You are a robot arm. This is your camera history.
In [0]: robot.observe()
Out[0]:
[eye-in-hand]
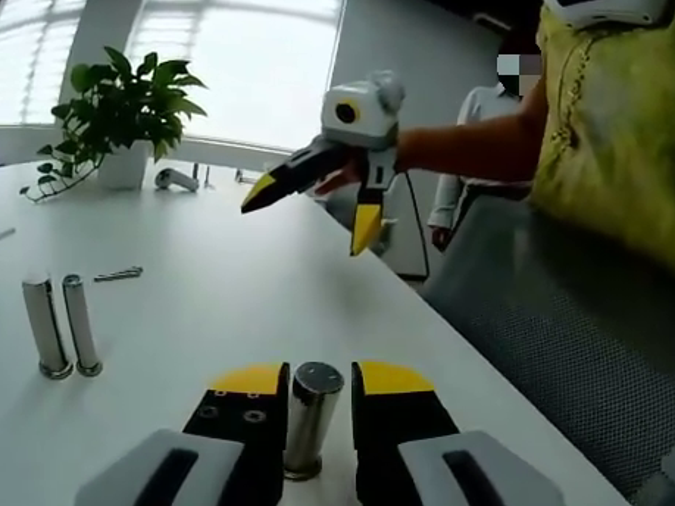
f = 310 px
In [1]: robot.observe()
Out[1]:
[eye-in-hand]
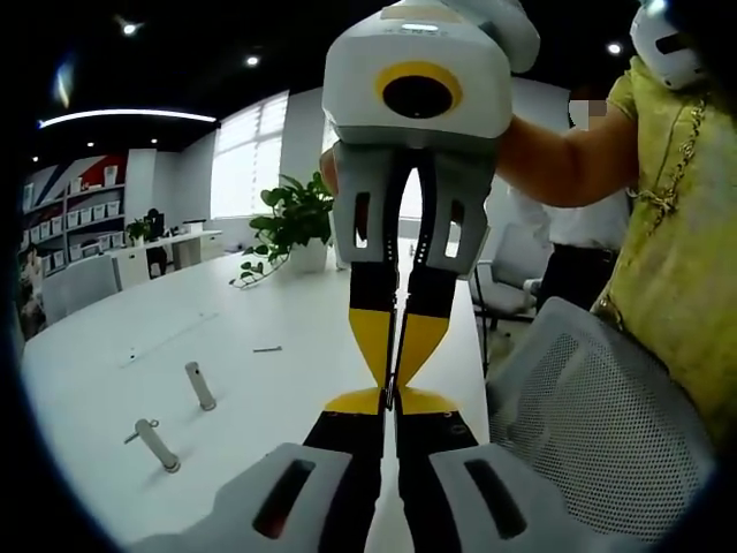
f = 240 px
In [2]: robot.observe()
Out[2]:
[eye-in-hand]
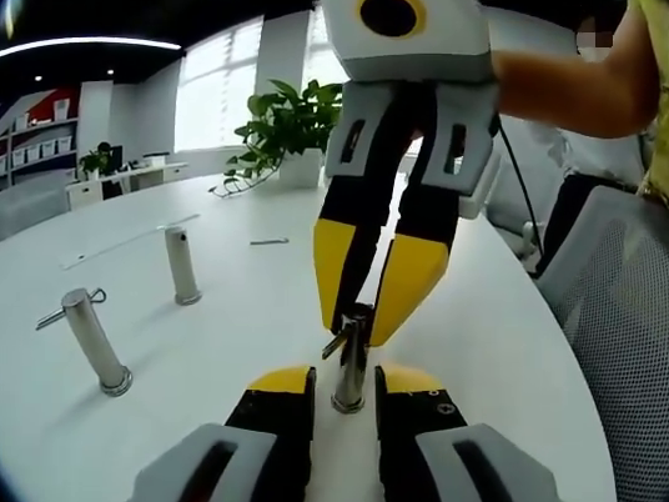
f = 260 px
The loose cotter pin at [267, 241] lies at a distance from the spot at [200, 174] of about 3.5 m.
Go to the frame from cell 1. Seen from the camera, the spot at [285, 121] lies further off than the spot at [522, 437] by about 2.2 m.
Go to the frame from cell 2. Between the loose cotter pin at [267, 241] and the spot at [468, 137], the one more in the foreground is the spot at [468, 137].
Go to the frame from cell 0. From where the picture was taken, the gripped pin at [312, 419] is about 0.1 m away.
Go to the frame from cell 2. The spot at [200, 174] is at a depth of 3.2 m.
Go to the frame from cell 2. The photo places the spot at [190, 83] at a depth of 2.9 m.
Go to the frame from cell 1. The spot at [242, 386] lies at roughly 0.3 m from the camera.
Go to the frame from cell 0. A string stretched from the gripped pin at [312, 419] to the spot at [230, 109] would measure 2.4 m.
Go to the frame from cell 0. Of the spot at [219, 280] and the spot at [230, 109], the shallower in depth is the spot at [219, 280].
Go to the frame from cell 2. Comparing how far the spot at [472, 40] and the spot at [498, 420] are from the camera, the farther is the spot at [498, 420].
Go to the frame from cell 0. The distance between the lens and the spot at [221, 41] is 1.9 m.
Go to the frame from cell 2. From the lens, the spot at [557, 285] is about 0.2 m away.
